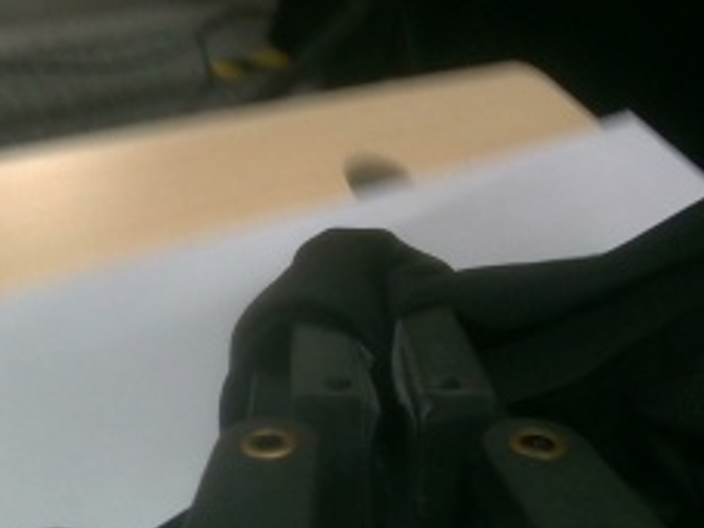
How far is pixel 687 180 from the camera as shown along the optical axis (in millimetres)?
500

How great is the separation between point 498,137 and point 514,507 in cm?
44.8

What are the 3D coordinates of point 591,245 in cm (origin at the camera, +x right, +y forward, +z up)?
(14.1, 41.2, 1.1)

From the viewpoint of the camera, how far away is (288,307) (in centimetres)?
11.1

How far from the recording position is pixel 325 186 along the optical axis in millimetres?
395

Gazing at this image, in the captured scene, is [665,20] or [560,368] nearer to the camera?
[560,368]

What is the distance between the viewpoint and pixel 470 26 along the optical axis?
3.642 ft

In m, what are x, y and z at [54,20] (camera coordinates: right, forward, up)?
(-0.631, 1.391, 0.516)

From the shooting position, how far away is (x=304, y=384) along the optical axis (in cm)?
8.4

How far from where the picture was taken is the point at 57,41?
4.430 ft

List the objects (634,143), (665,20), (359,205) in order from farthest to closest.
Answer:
(665,20) → (634,143) → (359,205)

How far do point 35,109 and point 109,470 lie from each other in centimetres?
115.2

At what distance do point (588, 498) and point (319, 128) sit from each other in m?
0.385

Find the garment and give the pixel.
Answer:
(637, 344)

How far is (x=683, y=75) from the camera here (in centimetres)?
82.3

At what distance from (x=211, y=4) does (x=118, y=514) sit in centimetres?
160.7

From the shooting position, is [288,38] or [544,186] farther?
[288,38]

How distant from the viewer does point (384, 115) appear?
18.26 inches
